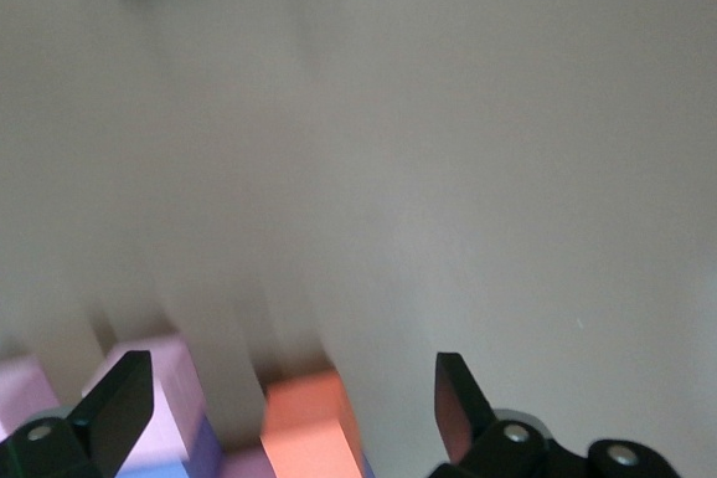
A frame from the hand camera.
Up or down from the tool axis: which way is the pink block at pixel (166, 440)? Move the gripper down.
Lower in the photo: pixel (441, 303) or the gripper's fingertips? The gripper's fingertips are lower in the photo.
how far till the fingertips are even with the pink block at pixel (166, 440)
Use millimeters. 176mm in the pointing direction.
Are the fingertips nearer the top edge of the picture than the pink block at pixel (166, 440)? Yes.
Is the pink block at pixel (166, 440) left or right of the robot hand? Left!
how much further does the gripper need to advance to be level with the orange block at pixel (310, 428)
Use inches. Around 6.7in forward.
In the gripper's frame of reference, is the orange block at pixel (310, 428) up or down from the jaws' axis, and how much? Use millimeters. Go 120mm down.
